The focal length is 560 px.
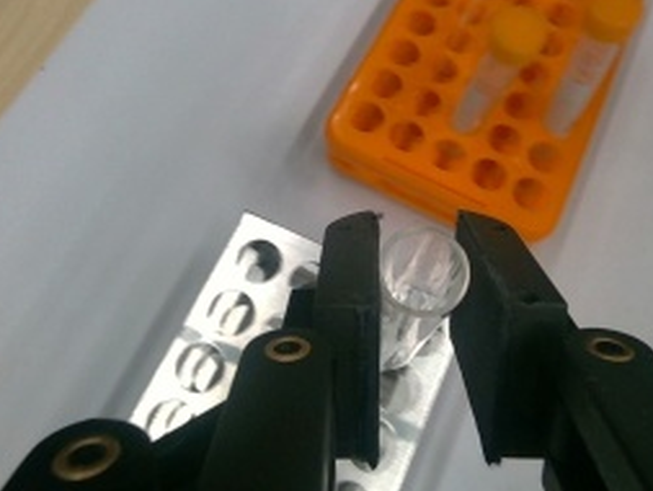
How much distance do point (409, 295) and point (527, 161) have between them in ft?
0.69

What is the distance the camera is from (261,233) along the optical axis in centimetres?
23.5

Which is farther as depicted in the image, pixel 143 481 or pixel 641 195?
pixel 641 195

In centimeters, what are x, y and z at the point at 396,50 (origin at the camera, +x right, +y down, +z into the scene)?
(3.8, -10.6, 29.7)

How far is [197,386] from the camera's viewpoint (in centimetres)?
21.6

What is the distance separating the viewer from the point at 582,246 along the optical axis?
0.31m

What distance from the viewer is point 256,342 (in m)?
0.07

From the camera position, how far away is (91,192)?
31.9 cm

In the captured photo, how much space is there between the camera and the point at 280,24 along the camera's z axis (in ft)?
1.16

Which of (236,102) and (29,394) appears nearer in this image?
(29,394)

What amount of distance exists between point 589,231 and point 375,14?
19.2cm

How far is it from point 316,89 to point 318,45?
33mm

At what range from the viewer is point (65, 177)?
32.1 centimetres

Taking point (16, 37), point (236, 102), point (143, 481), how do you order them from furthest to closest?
1. point (16, 37)
2. point (236, 102)
3. point (143, 481)

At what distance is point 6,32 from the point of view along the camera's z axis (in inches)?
14.83

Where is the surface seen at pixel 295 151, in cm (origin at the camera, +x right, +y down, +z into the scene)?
(-1.7, -5.5, 32.7)

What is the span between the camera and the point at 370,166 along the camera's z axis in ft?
0.92

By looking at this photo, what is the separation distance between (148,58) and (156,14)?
3.4 cm

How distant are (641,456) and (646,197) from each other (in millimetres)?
316

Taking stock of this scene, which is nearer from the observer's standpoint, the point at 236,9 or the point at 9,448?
the point at 9,448

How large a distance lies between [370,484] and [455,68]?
0.679 ft

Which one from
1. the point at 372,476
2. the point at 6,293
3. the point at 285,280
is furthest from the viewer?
the point at 6,293

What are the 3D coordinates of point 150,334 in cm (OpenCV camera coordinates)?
(-8.9, 4.5, 29.5)
